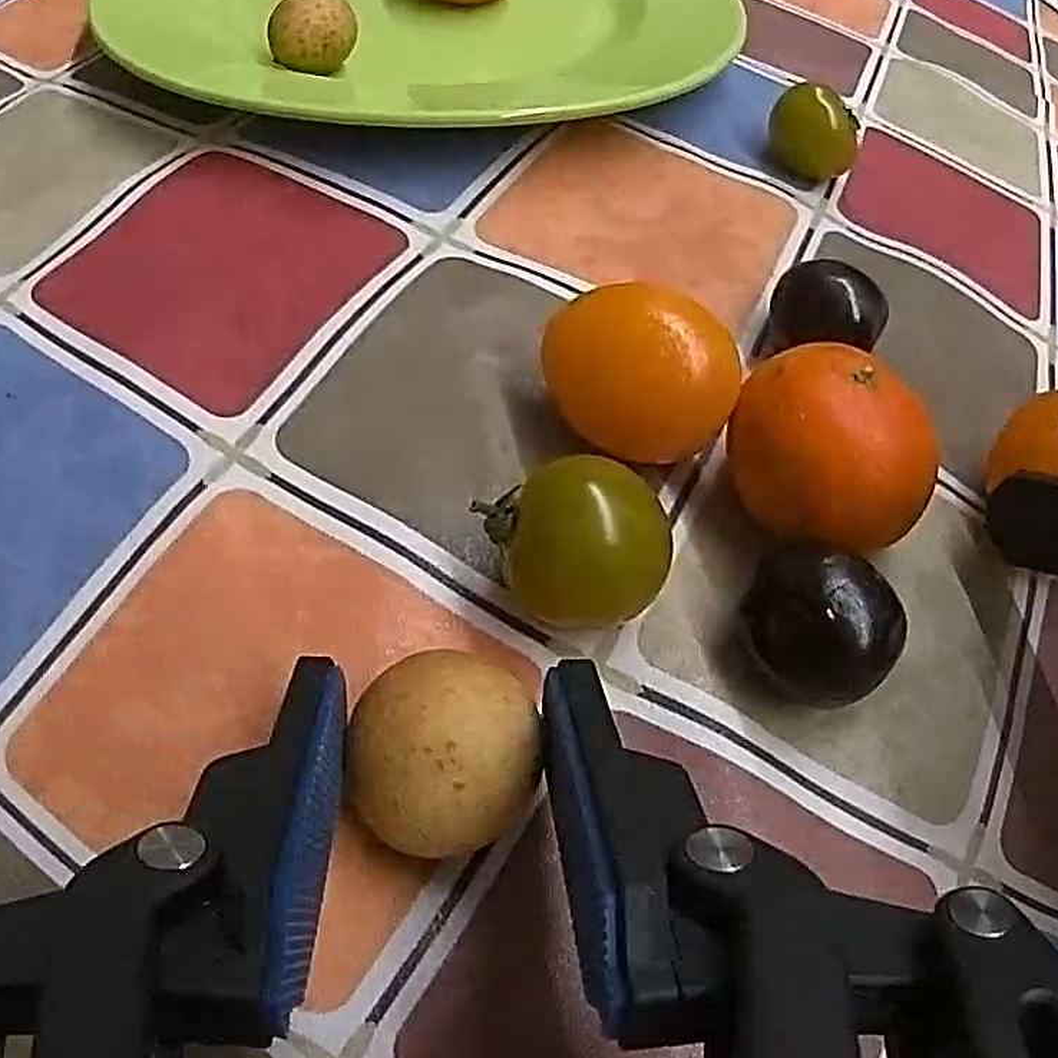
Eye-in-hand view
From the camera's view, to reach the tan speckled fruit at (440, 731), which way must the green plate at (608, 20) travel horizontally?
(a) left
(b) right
(a) left
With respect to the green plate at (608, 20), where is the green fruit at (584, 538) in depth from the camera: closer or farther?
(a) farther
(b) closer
(b) closer
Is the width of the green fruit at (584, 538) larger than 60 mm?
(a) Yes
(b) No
(b) No
